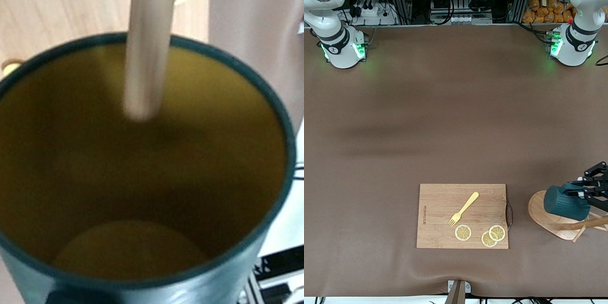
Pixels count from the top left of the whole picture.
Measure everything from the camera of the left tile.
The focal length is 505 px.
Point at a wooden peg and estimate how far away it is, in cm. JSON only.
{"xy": [153, 0], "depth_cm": 12.3}
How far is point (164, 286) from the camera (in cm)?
11.1
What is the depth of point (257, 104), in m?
0.14
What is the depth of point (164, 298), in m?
0.12
